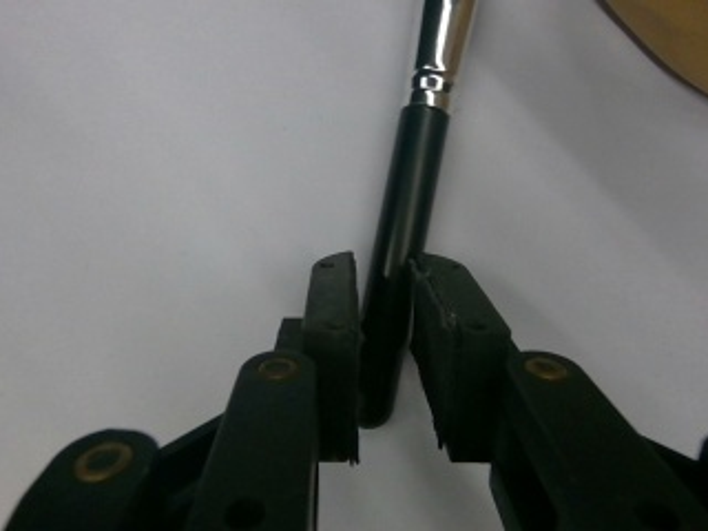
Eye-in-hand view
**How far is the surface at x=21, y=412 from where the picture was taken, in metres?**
0.119 m

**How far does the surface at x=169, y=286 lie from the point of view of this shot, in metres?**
0.120 m

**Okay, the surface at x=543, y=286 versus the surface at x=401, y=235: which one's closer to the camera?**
the surface at x=401, y=235

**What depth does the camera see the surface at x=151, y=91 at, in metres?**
0.123 m

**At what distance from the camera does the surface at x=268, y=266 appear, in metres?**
0.119 m

